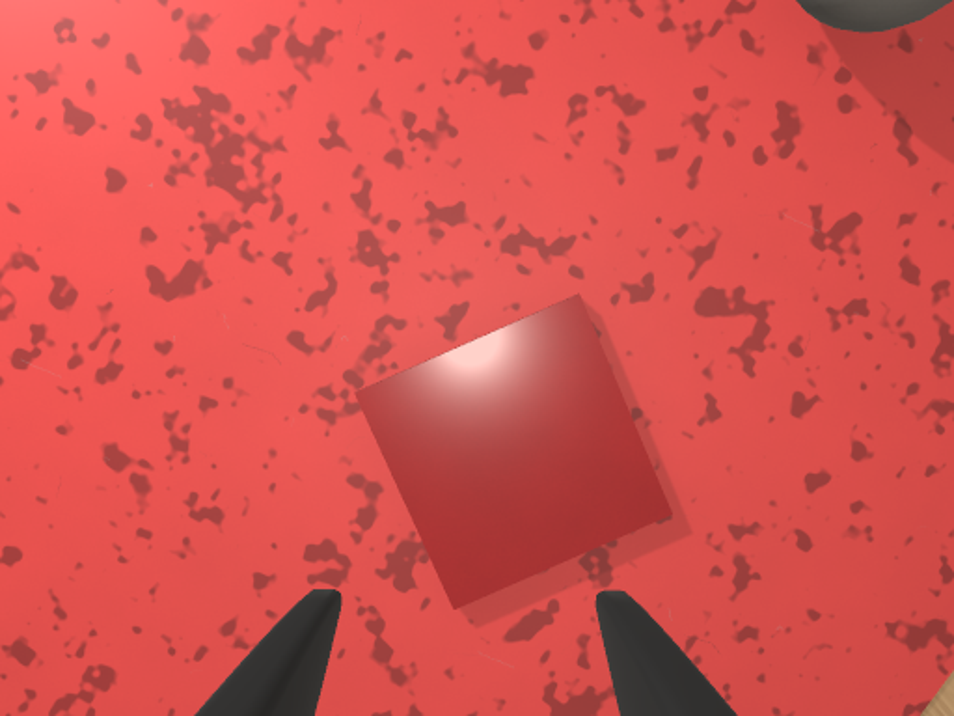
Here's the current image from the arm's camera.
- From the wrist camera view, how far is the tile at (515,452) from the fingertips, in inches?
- Close to 2.3 in.
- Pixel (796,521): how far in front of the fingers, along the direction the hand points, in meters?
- Still 0.058 m.
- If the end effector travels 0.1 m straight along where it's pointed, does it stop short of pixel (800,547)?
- No.
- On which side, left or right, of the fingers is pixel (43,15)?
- Left, judging by the image.
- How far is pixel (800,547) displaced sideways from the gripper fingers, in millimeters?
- For pixel (800,547): 103 mm to the right.
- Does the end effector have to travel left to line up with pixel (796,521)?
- No.
